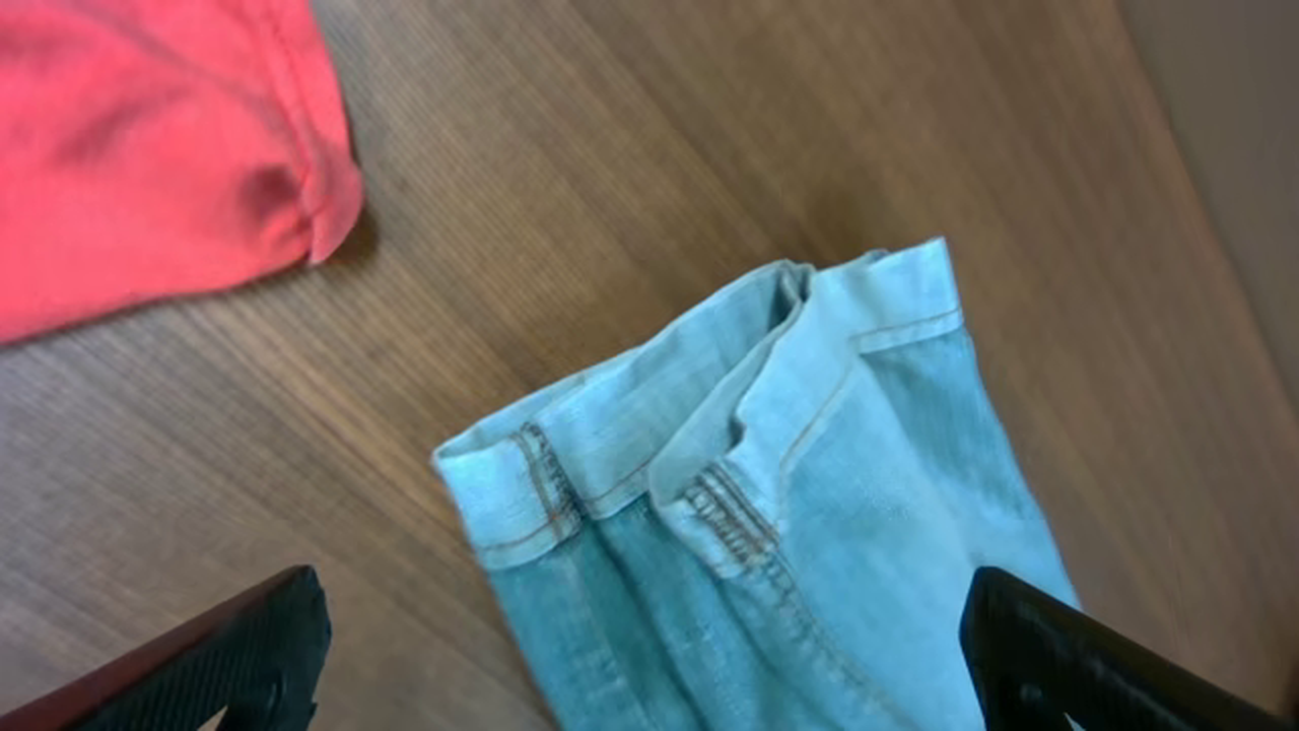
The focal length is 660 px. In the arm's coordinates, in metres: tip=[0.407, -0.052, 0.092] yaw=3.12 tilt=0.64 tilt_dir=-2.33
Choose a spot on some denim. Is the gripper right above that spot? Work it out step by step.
Denim: pixel (741, 500)
Going straight down, the gripper lands at: (503, 497)
Gap right in the picture ≈ 0.058 m
Gap up in the picture ≈ -0.001 m
Picture right, in the arm's axes = (cos(yaw), sin(yaw)) = (cos(3.12), sin(3.12)) = (-1.000, 0.022)
Picture up, in the arm's axes = (-sin(yaw), cos(yaw)) = (-0.022, -1.000)
Move = gap right × picture right + gap up × picture up = 0.058 × (-1.000, 0.022) + (-0.001) × (-0.022, -1.000) = (-0.058, 0.002) m
Target = tip + move = (0.407, -0.052) + (-0.058, 0.002) = (0.349, -0.050) m
Distance to move = √((-0.058)² + 0.002²) = 0.058 m
Lined up (within 0.02 m)? 0.058 ≥ 0.02, so no
